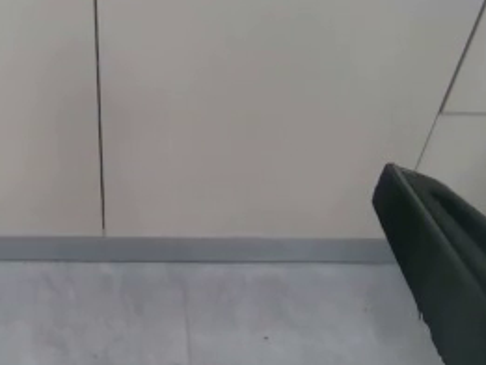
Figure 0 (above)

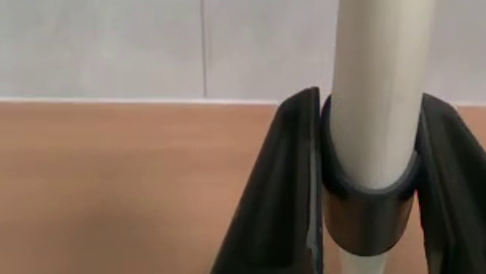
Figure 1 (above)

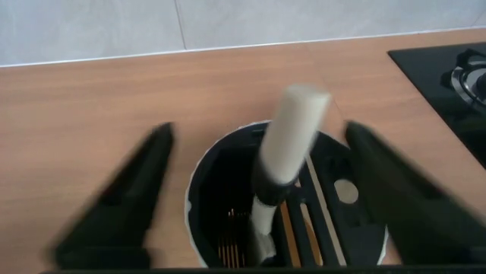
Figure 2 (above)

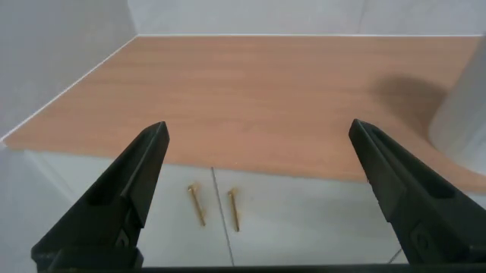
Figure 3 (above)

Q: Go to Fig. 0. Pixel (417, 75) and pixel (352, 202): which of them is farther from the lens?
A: Pixel (352, 202), by depth.
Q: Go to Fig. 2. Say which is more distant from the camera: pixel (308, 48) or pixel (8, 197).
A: It would be pixel (308, 48).
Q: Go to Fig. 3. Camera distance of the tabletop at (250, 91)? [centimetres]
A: I'd estimate 60.5 cm.
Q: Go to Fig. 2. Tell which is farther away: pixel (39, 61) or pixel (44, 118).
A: Pixel (39, 61) is the more distant one.
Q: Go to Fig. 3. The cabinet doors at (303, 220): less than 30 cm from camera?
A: no
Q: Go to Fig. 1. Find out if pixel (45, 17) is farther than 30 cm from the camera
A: yes
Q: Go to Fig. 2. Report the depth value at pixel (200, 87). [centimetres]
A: Maybe 56.0 cm.
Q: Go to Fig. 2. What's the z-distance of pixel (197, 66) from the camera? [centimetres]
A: It's 59.0 cm away.
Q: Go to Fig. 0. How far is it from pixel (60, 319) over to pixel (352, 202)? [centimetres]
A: Close to 47.1 cm.
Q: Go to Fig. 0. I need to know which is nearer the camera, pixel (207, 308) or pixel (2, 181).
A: Closer: pixel (2, 181)
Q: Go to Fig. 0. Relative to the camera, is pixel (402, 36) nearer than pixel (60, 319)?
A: yes
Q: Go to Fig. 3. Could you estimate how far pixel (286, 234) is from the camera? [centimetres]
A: It's 60.5 cm away.
